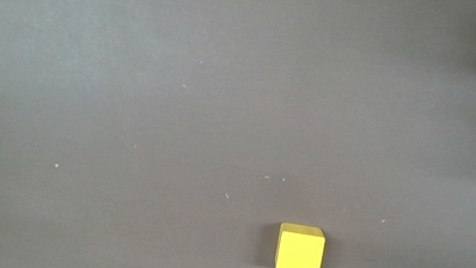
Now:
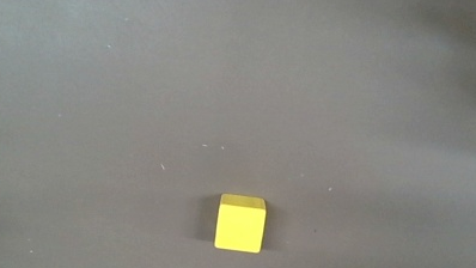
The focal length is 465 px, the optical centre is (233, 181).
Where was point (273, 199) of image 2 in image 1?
[329, 229]
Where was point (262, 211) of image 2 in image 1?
[322, 239]
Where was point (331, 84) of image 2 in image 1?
[386, 123]
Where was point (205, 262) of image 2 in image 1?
out of view
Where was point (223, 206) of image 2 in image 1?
[285, 233]
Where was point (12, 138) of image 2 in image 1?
[91, 166]
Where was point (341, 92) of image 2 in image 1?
[395, 131]
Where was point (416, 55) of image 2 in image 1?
[466, 98]
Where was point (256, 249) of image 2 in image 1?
out of view
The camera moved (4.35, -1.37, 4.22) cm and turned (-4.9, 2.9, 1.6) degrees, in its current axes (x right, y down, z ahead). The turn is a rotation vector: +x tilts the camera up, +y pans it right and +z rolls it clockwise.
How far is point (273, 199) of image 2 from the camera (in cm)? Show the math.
Same point in image 1: (329, 229)
Lens distortion: small
Corrected for the turn = (329, 229) rotated by (4.9, -2.9, -1.6) degrees = (305, 186)
Shift in x = 305 - 273 = 32 px
Pixels from centre = 305 - 233 = 72 px
Depth = (focal length * move right - pixels from centre * move ahead) / shift = (465 * 4.35 - 72 * 4.22) / 32 = (2022.75 - 303.84) / 32 = 1718.91 / 32 = 53.7 cm
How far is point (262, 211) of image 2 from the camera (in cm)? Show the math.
Same point in image 1: (322, 239)
Lens distortion: small
Corrected for the turn = (322, 239) rotated by (4.9, -2.9, -1.6) degrees = (298, 196)
Shift in x = 298 - 262 = 36 px
Pixels from centre = 298 - 233 = 65 px
Depth = (focal length * move right - pixels from centre * move ahead) / shift = (465 * 4.35 - 65 * 4.22) / 36 = (2022.75 - 274.3) / 36 = 1748.45 / 36 = 48.6 cm
